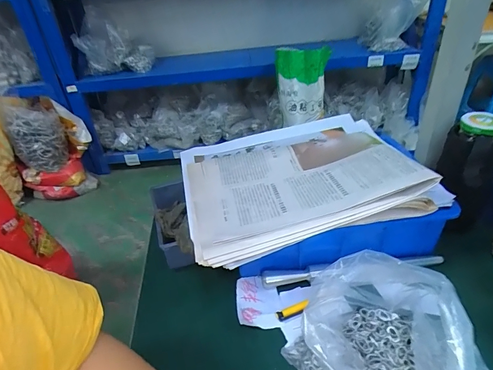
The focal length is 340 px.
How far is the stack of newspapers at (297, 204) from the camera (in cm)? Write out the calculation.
Edge pixels: (190, 233), (440, 176)
Actual size ≈ 36.1 cm
Apparent size = √((440 - 190)² + (233 - 176)²) = 256 px
Distance = focal length × actual size / apparent size = 340 × 36.1 / 256 = 47.9 cm
